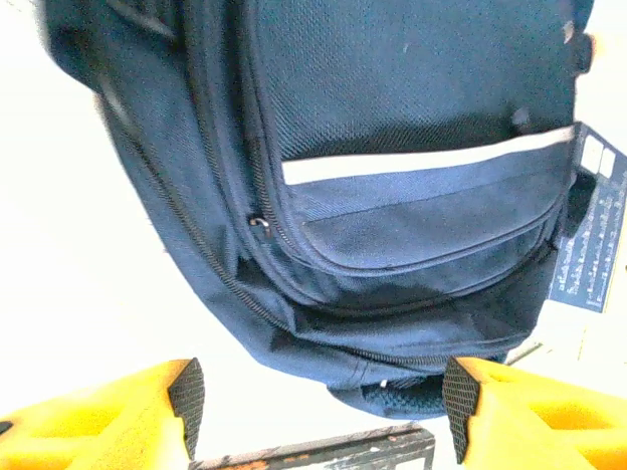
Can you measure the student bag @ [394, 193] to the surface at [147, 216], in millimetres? Around 121 millimetres.
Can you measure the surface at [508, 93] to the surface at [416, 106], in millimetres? Around 83 millimetres.
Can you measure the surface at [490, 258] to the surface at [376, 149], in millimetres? Around 124 millimetres.
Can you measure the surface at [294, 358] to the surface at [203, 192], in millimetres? Around 90 millimetres.
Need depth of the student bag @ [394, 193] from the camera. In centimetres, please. Roughly 19.4 centimetres.
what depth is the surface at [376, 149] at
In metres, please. Estimated at 0.187 metres.
